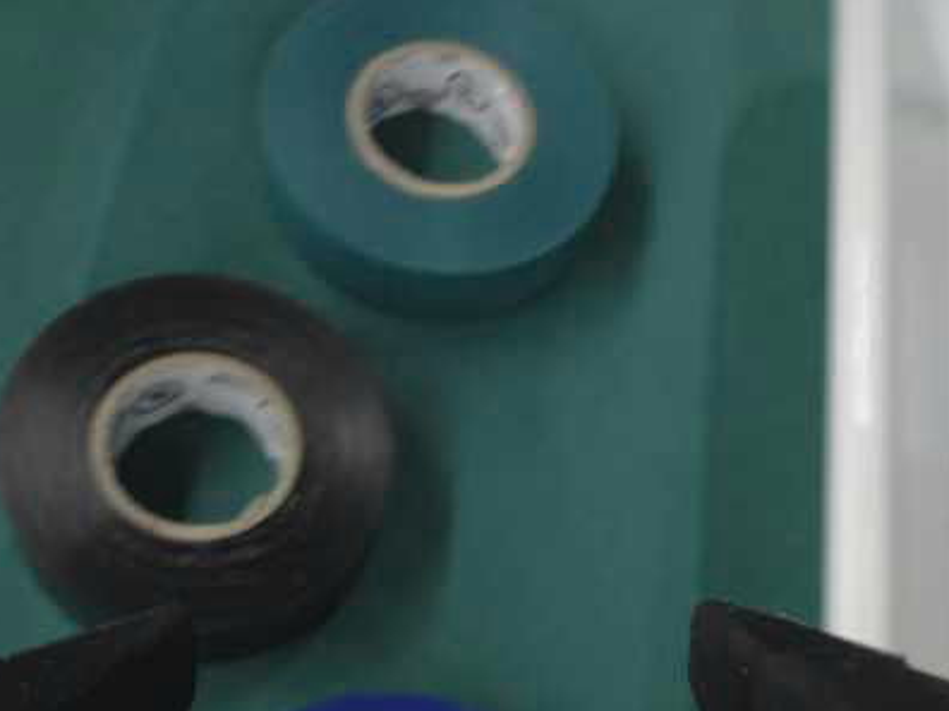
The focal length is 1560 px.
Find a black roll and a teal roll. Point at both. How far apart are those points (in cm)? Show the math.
Black roll: at (154, 350), depth ≈ 27.9 cm
Teal roll: at (408, 242), depth ≈ 29.5 cm
Difference across the image ≈ 5.0 cm
Depth difference = 29.5 − 27.9 = 1.6 cm
Distance = √(difference across the image² + depth difference²) = √(5.0² + 1.6²) = 5.2 cm
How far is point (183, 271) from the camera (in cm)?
30.6
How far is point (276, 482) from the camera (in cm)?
29.3
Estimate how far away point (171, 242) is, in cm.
30.8
